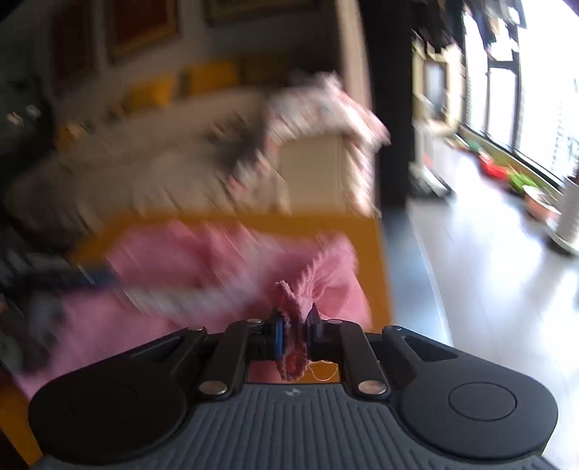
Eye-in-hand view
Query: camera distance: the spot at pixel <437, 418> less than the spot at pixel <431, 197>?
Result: Yes.
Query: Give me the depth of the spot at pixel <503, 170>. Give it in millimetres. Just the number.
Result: 2048
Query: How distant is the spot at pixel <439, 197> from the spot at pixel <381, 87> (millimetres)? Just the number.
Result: 1098
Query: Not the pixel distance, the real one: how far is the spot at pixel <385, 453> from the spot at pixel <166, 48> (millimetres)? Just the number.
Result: 1687
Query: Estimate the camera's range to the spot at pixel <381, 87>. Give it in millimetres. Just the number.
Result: 960
